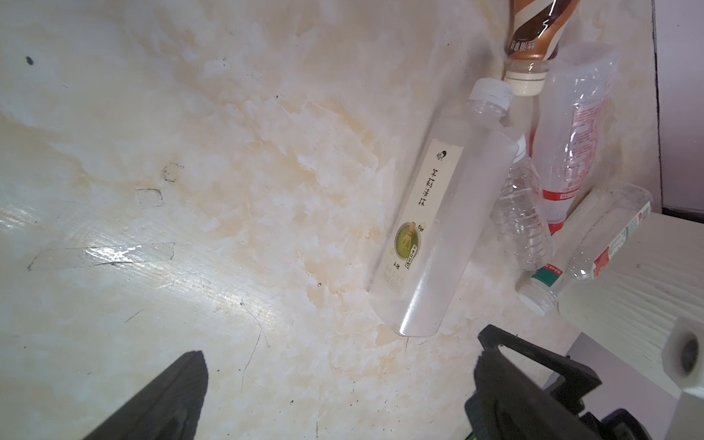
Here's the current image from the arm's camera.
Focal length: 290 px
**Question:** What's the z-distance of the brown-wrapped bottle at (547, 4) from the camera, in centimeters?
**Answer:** Estimated at 21.6 centimeters.

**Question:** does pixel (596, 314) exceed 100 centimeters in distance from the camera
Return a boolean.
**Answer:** false

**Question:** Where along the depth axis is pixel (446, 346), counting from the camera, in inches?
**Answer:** Roughly 15.8 inches.

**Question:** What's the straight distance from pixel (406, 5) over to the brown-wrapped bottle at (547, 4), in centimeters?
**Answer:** roughly 10.9 centimeters

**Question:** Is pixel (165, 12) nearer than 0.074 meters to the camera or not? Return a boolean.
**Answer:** false

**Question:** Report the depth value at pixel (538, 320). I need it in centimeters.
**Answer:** Estimated at 52.7 centimeters.

